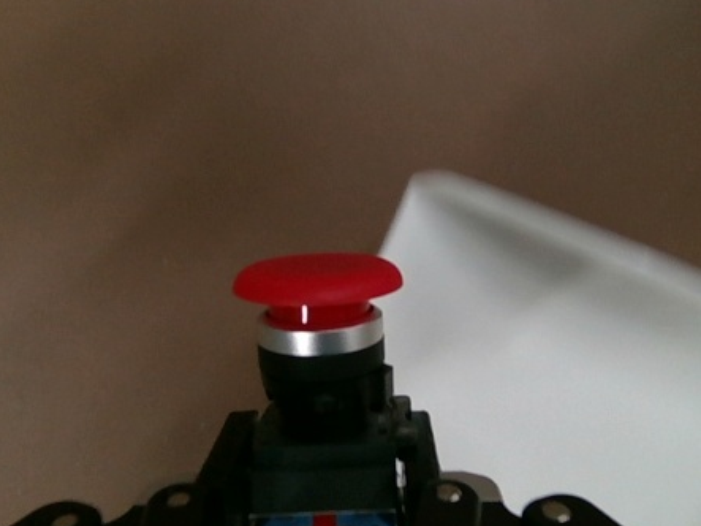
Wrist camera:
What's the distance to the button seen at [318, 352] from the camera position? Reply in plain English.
Seen from the camera, the button seen at [318, 352] lies at a depth of 13.3 centimeters.
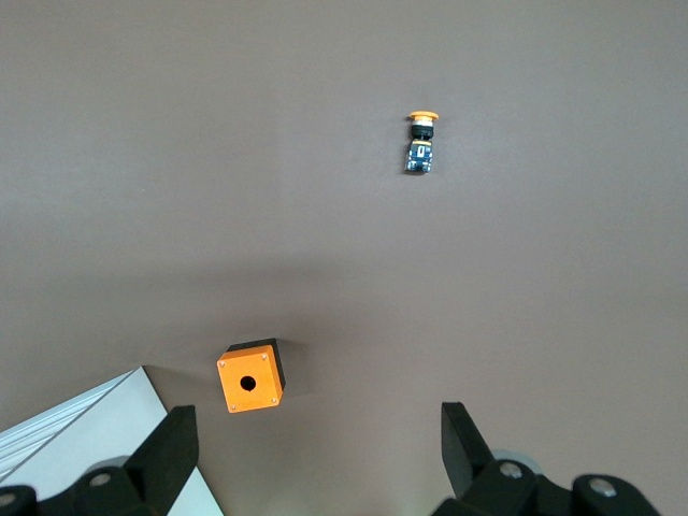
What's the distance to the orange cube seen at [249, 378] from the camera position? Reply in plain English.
Seen from the camera, the orange cube seen at [249, 378] lies at a depth of 57.7 centimeters.
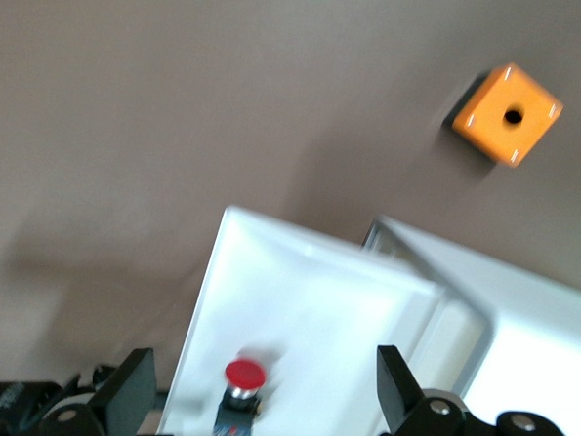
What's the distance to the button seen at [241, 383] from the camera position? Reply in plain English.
Seen from the camera, the button seen at [241, 383] lies at a depth of 33.5 centimeters.
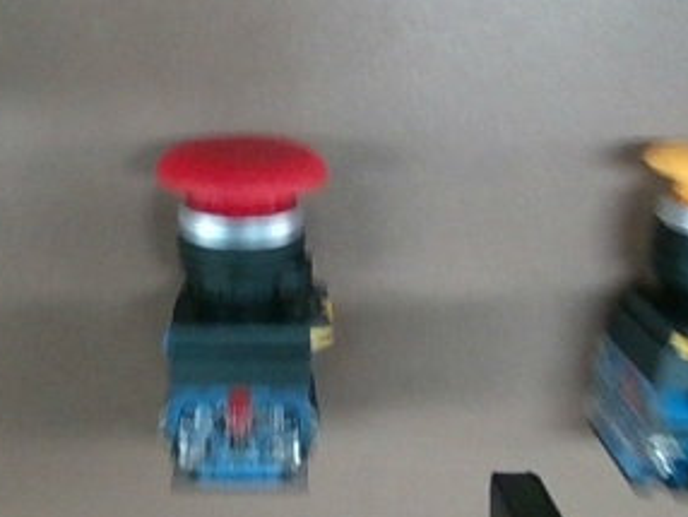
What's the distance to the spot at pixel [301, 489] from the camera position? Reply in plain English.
Seen from the camera, the spot at pixel [301, 489] lies at a depth of 25.1 centimeters.
